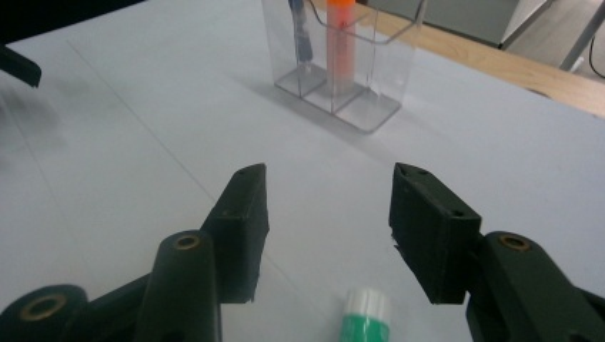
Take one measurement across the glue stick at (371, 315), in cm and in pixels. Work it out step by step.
True span ≈ 2.2 cm
Endpoints: (344, 315), (388, 315)
Span in pixels = 388 − 344 = 44 px
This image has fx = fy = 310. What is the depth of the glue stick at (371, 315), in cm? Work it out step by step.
Distance from the camera = focal length × true span / span in pixels = 310 × 2.2 / 44 = 15.5 cm
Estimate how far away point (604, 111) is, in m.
0.303
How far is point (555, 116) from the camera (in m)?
0.277
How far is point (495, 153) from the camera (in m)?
0.252
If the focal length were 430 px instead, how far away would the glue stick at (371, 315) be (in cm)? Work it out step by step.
Distance from the camera = focal length × true span / span in pixels = 430 × 2.2 / 44 = 21.5 cm
